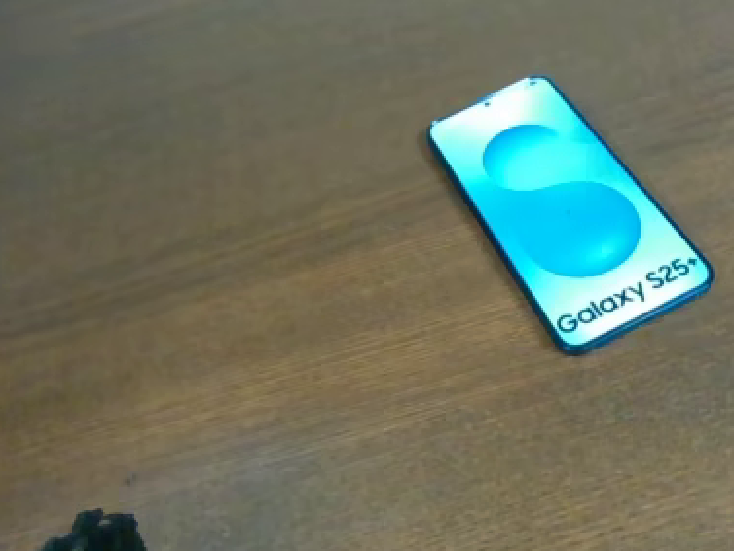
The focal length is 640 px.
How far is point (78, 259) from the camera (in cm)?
34.5
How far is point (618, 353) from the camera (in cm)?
26.9
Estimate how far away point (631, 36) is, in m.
0.365
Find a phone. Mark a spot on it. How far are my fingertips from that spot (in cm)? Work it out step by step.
Where the fingertips would meet: pixel (440, 548), depth ≈ 9.5 cm
Phone: pixel (608, 265), depth ≈ 28.1 cm
Ahead = object depth − fingertip depth = 28.1 − 9.5 = 18.6 cm
Right of the fingertips ≈ 7.3 cm
Down from the fingertips ≈ -6.0 cm
Straight-line distance = √(ahead² + right² + down²) = √(18.6² + 7.3² + (-6.0)²) = 20.9 cm
